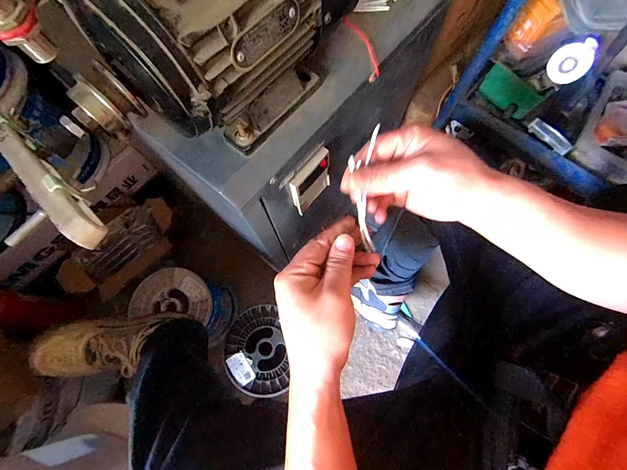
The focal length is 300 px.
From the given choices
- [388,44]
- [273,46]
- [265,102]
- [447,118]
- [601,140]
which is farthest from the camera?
[447,118]

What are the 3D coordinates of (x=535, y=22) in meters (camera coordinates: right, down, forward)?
(0.374, -0.359, 0.501)

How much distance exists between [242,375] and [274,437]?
42.1 cm

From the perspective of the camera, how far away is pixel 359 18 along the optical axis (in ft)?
1.238

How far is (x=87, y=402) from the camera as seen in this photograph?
25.23 inches

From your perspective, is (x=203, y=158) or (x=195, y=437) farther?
(x=203, y=158)

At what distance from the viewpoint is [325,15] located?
10.93 inches

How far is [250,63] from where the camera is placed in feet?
0.801

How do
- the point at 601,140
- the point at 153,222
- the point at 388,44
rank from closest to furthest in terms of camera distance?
the point at 388,44 < the point at 601,140 < the point at 153,222

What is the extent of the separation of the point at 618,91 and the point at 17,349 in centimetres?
125.4

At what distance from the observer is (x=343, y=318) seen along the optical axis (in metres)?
0.225

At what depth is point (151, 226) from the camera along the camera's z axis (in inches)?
33.07

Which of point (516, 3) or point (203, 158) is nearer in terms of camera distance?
point (203, 158)

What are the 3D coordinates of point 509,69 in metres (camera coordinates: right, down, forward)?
(0.365, -0.310, 0.554)

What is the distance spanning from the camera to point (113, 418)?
0.649 meters

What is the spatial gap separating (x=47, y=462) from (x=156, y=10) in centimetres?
68.1

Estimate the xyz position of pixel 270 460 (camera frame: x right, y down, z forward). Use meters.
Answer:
(-0.039, 0.202, 0.266)

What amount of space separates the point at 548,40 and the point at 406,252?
0.462 metres

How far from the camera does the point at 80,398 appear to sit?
646mm

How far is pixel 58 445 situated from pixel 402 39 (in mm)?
884

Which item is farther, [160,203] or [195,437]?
[160,203]

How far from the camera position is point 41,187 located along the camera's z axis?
0.619 ft

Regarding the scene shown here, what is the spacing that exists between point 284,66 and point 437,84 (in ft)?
1.801
